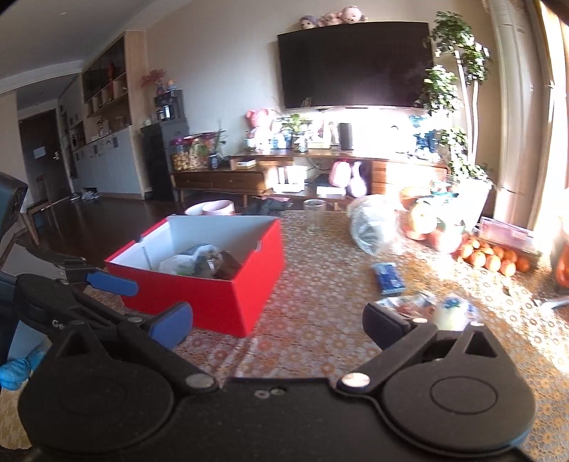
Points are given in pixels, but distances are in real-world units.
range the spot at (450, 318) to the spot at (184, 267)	46 cm
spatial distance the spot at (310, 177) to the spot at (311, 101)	64 cm
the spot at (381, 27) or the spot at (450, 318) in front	The spot at (450, 318)
